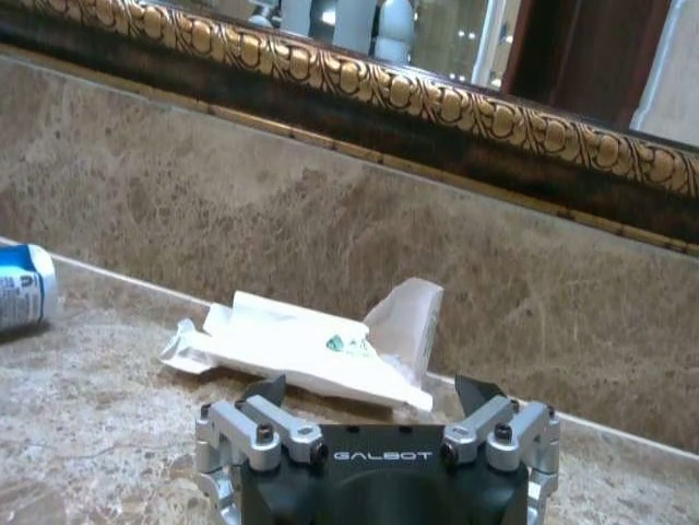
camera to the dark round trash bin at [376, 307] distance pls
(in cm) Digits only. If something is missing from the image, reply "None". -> None
Give a pixel on a wrapper, and its distance along the optical axis in cm. If something is missing from the image, reply "None". -> [306, 345], 24.5 cm
